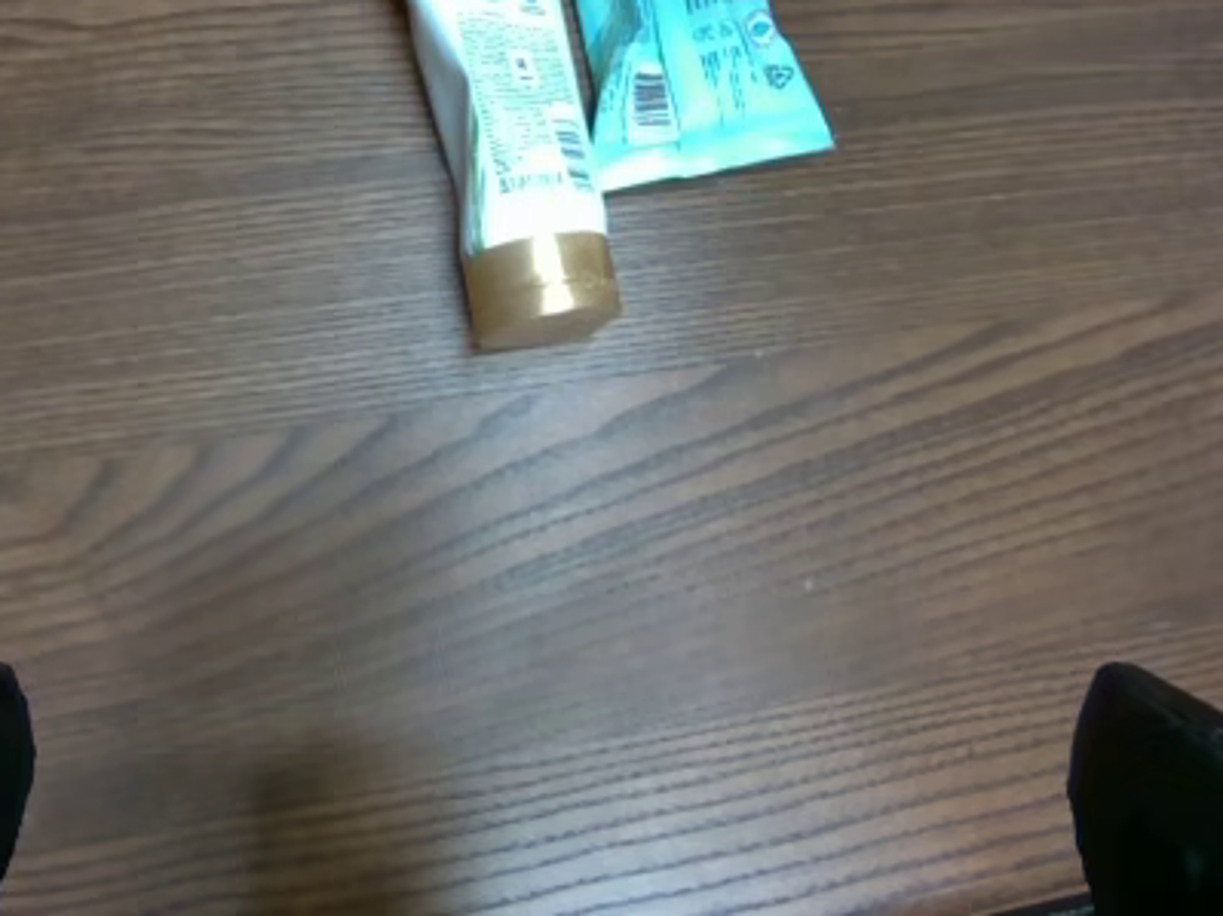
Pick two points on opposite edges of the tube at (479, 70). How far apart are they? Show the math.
Physical size ≈ 4.8 cm
Edges: (428, 83), (571, 49)
Size in the image = √((571 - 428)² + (83 - 49)²) = 147 px
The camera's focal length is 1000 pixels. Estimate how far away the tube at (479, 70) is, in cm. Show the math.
Depth = focal length · physical size / size in the image = 1000 · 4.8 / 147 = 32.7 cm
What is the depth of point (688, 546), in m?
0.35
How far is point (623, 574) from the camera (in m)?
0.35
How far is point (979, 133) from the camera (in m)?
0.38
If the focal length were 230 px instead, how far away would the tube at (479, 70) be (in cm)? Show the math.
Depth = focal length · physical size / size in the image = 230 · 4.8 / 147 = 7.5 cm
